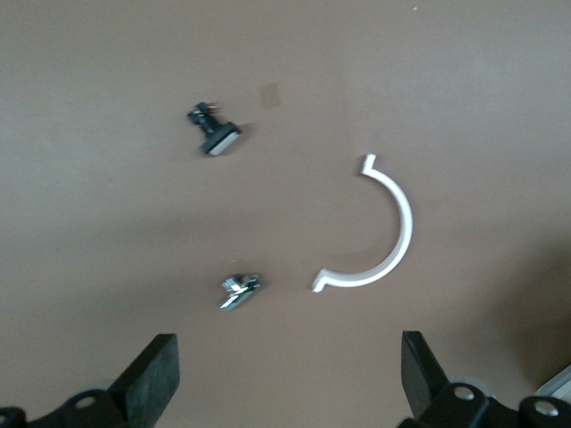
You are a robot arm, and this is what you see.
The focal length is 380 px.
Operator: Left or right of the gripper: the white C-shaped strip seen at (406, 228)?
Robot: Right.
Operator: would 7 inches of forward travel leave the gripper short of the white C-shaped strip seen at (406, 228)
Robot: Yes.
